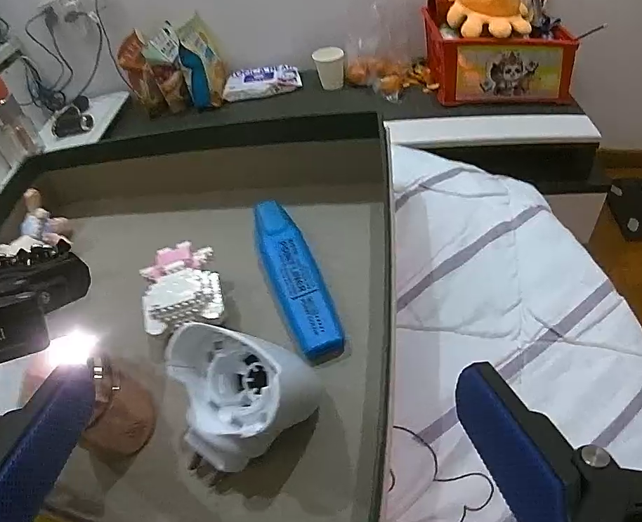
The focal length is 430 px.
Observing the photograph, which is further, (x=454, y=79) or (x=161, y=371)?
(x=454, y=79)

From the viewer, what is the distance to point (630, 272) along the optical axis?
993mm

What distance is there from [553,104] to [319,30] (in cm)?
59.6

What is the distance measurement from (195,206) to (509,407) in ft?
0.833

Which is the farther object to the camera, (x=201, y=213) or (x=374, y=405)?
(x=201, y=213)

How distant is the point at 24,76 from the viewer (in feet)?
3.270

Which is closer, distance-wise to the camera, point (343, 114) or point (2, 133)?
point (343, 114)

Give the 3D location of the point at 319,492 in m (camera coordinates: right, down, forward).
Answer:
(0.002, 0.100, 0.169)

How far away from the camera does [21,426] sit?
72 mm

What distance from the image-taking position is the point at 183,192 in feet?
0.986

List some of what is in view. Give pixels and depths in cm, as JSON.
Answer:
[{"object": "white hair-dryer shell", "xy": [242, 388], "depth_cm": 17.4}, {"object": "bed", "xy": [513, 268], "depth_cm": 22.8}]

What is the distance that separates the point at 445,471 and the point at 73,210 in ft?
1.067

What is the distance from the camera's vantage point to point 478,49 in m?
0.780

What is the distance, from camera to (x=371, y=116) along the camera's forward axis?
245 mm

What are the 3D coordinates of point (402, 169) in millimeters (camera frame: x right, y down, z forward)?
(57, -63, 293)

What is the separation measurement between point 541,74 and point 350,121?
2.619 ft

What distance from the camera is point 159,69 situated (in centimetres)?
94.6

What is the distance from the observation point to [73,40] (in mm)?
954
